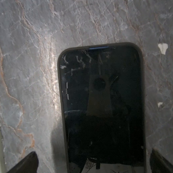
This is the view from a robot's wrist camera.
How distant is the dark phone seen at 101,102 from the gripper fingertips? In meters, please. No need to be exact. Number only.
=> 0.05
